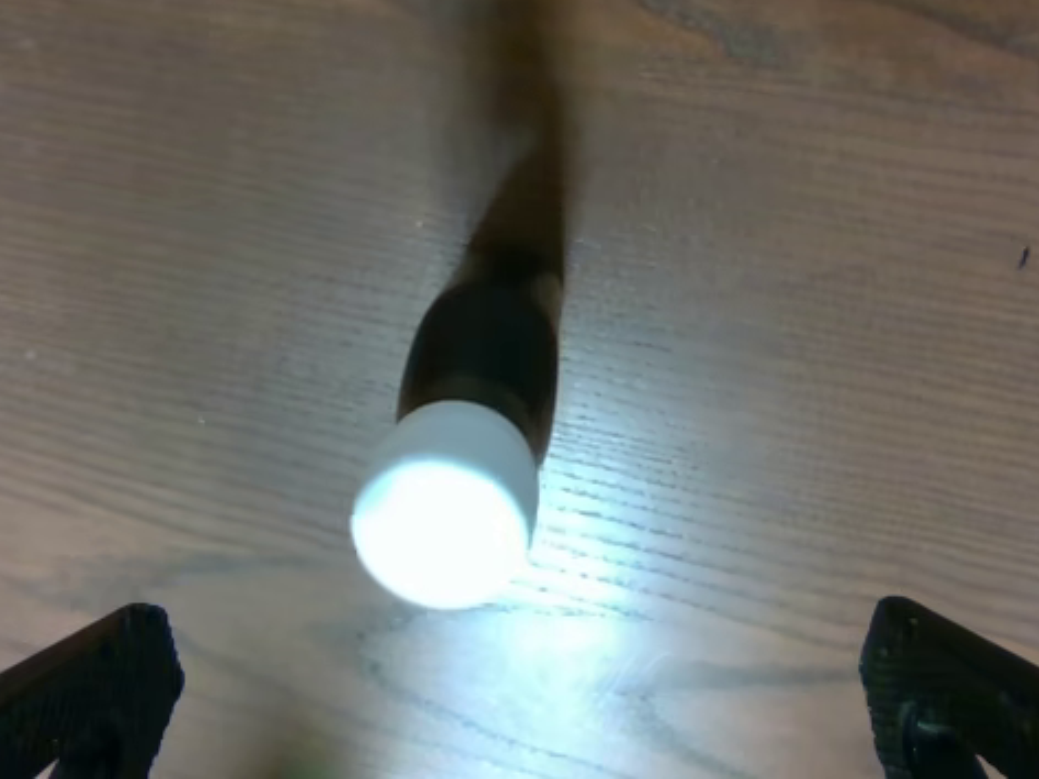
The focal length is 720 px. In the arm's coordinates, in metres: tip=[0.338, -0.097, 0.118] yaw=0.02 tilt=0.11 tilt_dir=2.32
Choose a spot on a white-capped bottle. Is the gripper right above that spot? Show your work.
White-capped bottle: at (452, 463)
Spot straight below the gripper: (508, 548)
Offset right in the picture ≈ -0.009 m
Offset up in the picture ≈ 0.014 m
Picture right, in the arm's axes = (cos(yaw), sin(yaw)) = (cos(0.02), sin(0.02)) = (1.000, 0.020)
Picture up, in the arm's axes = (-sin(yaw), cos(yaw)) = (-0.020, 1.000)
Move = offset right × picture right + offset up × picture up = -0.009 × (1.000, 0.020) + 0.014 × (-0.020, 1.000) = (-0.009, 0.014) m
Target = tip + move = (0.338, -0.097) + (-0.009, 0.014) = (0.329, -0.083) m
Length of the move = √((-0.009)² + 0.014²) = 0.017 m
Lined up (within 0.02 m)? 0.017 < 0.02, so yes
